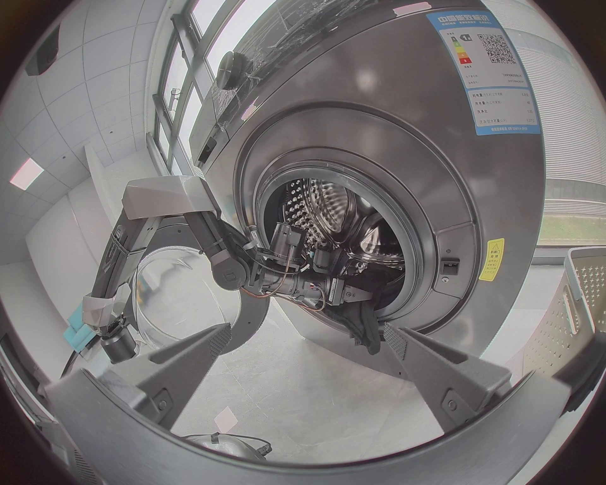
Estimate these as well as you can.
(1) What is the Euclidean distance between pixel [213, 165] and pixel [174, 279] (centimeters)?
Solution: about 28.7 cm
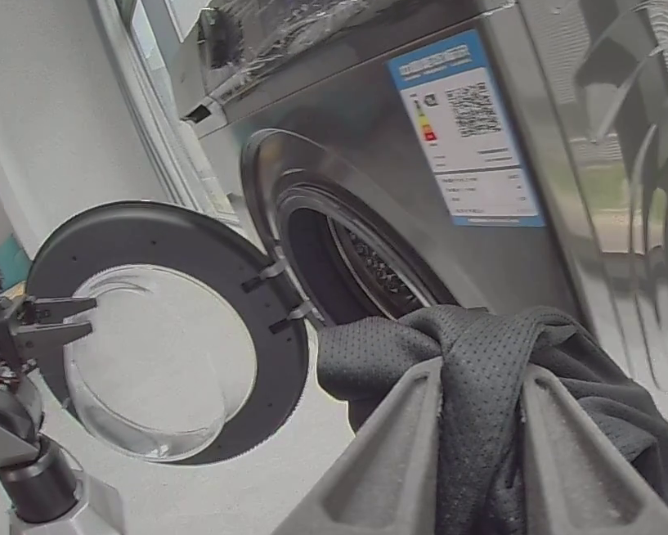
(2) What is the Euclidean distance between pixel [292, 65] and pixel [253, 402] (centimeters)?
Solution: about 57.0 cm
